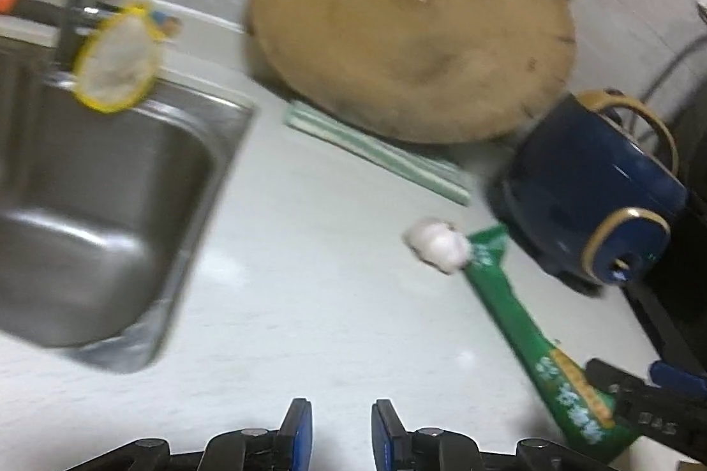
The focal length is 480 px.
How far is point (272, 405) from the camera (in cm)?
24.0
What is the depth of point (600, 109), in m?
0.436
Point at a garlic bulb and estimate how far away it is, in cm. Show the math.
Pixel: (438, 244)
Edge pixels: (413, 224), (464, 265)
Span in pixels = √((464 - 413)² + (265 - 224)²) = 65 px
Actual span ≈ 5.7 cm
Depth = focal length × actual span / span in pixels = 480 × 5.7 / 65 = 42.1 cm
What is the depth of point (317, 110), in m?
0.540
